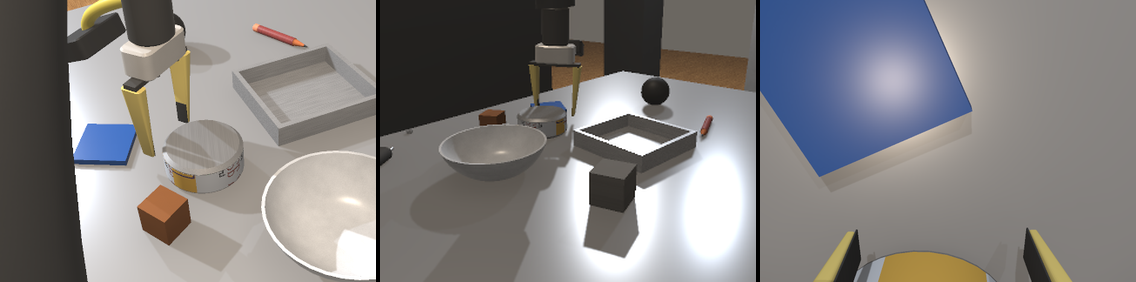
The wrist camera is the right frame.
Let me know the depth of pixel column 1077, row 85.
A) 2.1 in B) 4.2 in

B

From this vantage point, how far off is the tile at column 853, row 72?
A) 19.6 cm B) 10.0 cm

B

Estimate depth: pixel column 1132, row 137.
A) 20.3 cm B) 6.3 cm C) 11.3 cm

C

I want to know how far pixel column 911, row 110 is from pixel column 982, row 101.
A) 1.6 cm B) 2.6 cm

B

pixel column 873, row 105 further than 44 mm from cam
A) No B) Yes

B

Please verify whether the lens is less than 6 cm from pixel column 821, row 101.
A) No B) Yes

A

